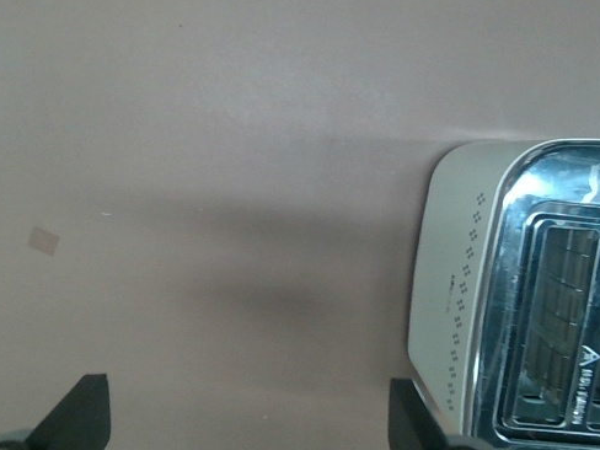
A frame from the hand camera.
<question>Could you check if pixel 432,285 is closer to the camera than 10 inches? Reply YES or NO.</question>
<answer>NO</answer>
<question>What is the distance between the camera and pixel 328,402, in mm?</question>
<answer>525 millimetres or so.</answer>
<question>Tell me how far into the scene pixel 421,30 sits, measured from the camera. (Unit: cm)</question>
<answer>Looks like 46.7 centimetres.</answer>
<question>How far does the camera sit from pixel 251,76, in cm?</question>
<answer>I'd estimate 46.9 centimetres.</answer>
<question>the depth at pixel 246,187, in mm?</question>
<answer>I'd say 485 millimetres.</answer>
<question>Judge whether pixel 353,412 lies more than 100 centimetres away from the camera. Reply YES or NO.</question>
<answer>NO</answer>
